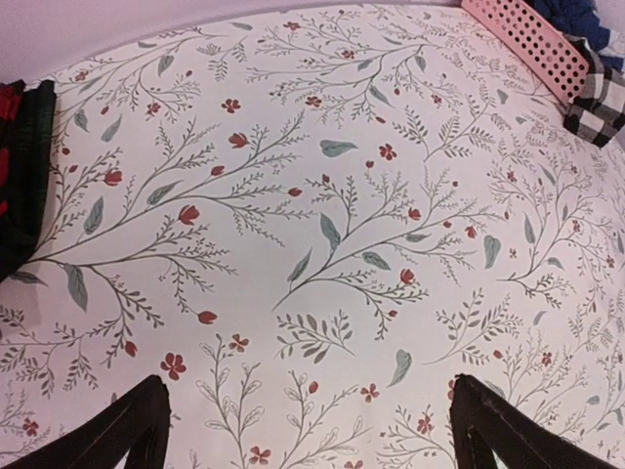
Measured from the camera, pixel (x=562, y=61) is 13.7 in away.
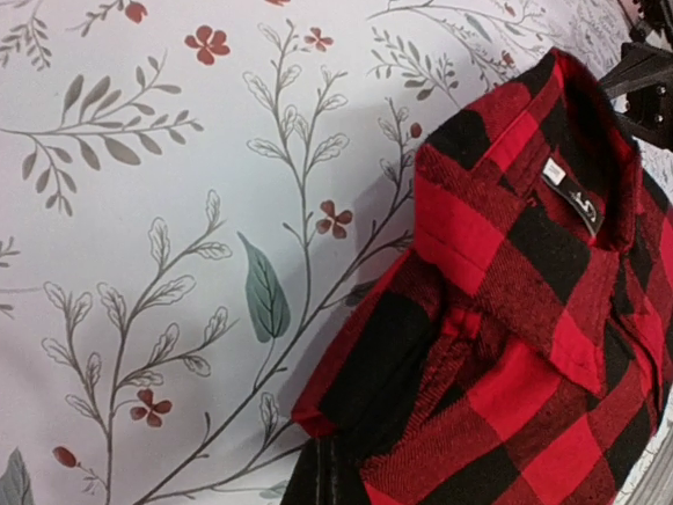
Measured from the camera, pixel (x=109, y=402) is 3.9 in away.
